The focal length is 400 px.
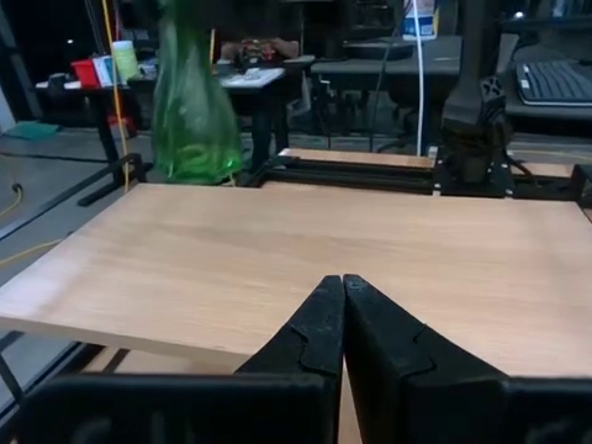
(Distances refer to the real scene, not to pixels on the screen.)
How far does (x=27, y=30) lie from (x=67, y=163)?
1573mm

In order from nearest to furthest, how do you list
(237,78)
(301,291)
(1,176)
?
(301,291) → (237,78) → (1,176)

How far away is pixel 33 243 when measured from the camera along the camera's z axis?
2383 millimetres

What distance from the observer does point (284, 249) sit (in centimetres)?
29.2

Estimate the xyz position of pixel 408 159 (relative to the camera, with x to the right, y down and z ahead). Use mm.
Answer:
(230, -127, 815)

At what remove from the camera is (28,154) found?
3871 mm

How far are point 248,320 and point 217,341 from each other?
0.022 metres

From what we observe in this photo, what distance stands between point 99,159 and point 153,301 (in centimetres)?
382.3

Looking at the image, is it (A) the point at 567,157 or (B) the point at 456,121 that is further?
(A) the point at 567,157

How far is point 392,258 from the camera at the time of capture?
0.898 ft

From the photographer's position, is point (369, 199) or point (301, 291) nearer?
point (301, 291)

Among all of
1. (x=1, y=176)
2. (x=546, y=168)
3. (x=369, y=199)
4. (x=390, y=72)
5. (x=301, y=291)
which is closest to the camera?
(x=301, y=291)

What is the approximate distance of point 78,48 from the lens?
12.467ft

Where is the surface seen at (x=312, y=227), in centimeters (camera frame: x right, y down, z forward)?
(1.3, 0.5, 31.6)

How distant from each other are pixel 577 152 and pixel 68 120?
199.24 inches

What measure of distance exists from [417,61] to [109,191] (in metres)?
2.627

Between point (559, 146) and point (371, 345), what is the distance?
99.0 centimetres

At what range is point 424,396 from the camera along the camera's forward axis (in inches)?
1.99

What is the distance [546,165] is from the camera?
0.726 metres

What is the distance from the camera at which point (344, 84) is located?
1.078m

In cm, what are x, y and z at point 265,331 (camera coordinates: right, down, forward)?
(-1.7, 6.1, 22.2)

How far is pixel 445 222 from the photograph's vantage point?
31.0 cm

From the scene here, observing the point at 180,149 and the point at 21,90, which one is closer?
the point at 180,149
